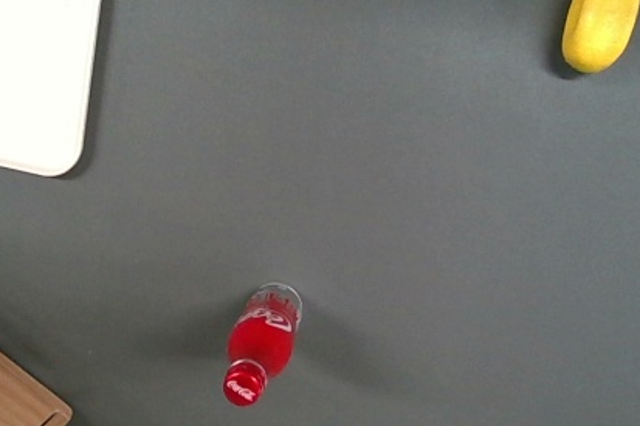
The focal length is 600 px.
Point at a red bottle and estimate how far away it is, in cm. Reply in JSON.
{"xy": [262, 336], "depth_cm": 46.8}
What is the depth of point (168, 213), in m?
0.583
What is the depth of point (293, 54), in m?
0.541
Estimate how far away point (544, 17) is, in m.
0.519
